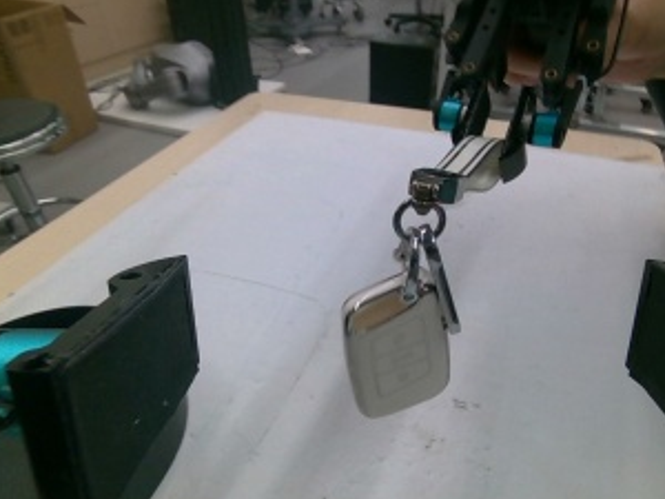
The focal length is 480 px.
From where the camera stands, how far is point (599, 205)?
455 millimetres

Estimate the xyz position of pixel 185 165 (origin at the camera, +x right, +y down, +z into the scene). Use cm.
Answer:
(-17.5, -10.1, 58.5)

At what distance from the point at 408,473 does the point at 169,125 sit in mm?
2179

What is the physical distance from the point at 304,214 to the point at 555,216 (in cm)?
23.7

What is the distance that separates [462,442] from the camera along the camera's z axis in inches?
10.36

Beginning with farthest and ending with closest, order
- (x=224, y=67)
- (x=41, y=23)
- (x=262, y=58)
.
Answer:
1. (x=262, y=58)
2. (x=41, y=23)
3. (x=224, y=67)

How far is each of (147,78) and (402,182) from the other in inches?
86.55

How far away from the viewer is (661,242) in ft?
1.31

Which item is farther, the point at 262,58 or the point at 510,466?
the point at 262,58

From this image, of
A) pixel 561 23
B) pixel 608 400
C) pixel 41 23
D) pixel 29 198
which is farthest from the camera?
pixel 41 23

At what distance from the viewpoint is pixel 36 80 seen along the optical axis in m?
1.86

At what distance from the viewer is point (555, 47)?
8.58 inches

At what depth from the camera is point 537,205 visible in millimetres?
459

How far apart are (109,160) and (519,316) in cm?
196.9

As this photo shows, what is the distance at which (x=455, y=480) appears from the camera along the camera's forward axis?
9.71 inches

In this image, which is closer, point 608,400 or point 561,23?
point 561,23

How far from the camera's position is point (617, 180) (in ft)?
1.61

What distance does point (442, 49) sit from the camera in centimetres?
207.7

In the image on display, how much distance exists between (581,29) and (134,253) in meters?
0.36

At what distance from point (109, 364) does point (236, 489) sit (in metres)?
0.21

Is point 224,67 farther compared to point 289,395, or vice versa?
point 224,67

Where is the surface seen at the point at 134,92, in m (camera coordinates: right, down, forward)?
(-0.938, -0.748, 2.333)

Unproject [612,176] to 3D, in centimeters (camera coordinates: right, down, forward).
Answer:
(30.4, -7.9, 50.0)
